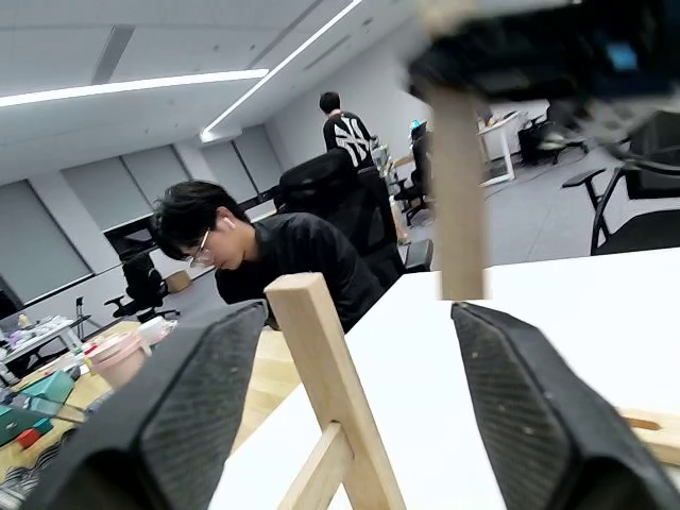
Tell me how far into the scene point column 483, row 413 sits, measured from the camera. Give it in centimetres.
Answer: Measured from the camera, point column 483, row 413 is 7.8cm away.
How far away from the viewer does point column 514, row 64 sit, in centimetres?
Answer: The range from the camera to point column 514, row 64 is 12.0cm.
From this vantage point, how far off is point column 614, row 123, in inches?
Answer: Point column 614, row 123 lies at roughly 5.1in from the camera.
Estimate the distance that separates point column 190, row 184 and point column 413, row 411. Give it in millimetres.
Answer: As the crow flies, point column 190, row 184 to point column 413, row 411 is 781mm.
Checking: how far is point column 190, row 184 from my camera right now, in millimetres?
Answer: The estimated depth of point column 190, row 184 from the camera is 837mm.
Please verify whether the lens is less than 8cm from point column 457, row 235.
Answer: No.
